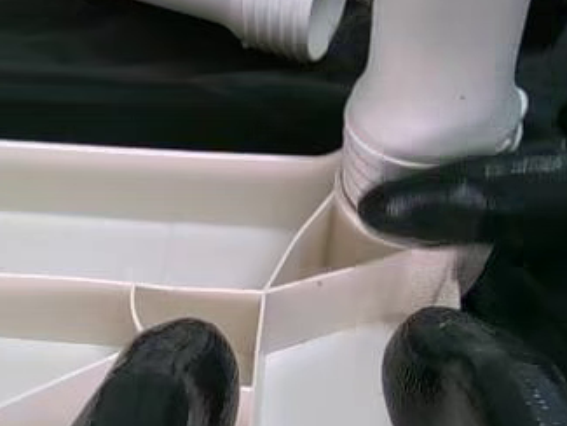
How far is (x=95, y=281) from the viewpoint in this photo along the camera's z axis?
180 mm

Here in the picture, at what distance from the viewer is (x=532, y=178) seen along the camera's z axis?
0.163 metres

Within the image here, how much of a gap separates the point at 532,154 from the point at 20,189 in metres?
0.145

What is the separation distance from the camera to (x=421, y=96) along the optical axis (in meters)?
0.169

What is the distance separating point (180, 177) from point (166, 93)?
0.058 meters

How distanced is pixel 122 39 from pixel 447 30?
0.156 meters

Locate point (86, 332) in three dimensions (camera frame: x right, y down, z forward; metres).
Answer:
(-0.053, 0.032, 0.186)

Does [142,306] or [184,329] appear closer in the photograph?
[184,329]

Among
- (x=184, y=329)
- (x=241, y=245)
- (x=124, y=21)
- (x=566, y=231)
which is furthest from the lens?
(x=124, y=21)

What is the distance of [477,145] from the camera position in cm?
17.5

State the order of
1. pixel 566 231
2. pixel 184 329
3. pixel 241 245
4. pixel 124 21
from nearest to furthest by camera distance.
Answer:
1. pixel 184 329
2. pixel 566 231
3. pixel 241 245
4. pixel 124 21

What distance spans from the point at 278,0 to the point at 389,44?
94 mm

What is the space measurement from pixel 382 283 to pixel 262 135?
7.4 cm

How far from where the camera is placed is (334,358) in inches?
7.18

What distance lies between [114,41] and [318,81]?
81mm

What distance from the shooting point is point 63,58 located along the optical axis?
0.889ft

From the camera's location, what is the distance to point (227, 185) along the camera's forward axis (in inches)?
8.55

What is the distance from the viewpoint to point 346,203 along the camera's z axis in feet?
0.662

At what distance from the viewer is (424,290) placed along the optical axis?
0.195 meters

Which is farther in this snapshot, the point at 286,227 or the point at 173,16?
the point at 173,16

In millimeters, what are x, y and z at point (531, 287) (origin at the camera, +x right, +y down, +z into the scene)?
(69, 21, 200)

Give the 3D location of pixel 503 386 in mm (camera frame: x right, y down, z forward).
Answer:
(22, 17, 71)

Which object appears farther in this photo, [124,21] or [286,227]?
[124,21]
